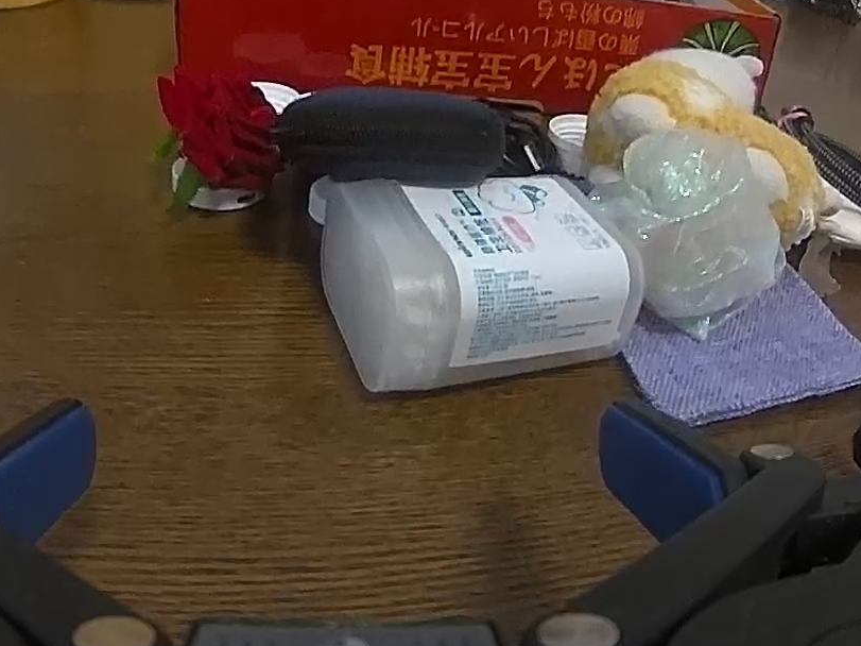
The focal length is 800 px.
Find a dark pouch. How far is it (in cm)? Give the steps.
Pixel: (391, 135)
Edge pixels: (273, 131), (506, 140)
Apparent size = sqrt((506 - 273)**2 + (140 - 131)**2) = 233 px
True size ~ 7.2 cm
Depth = focal length * true size / apparent size = 800 * 7.2 / 233 = 24.7 cm
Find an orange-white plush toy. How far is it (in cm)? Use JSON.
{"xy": [692, 112], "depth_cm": 28.2}
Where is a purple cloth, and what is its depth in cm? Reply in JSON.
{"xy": [746, 356], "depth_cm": 23.7}
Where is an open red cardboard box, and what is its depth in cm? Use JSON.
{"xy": [460, 31], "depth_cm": 38.7}
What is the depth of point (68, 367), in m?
0.23
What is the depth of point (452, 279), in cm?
20.3
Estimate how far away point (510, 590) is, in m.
0.17
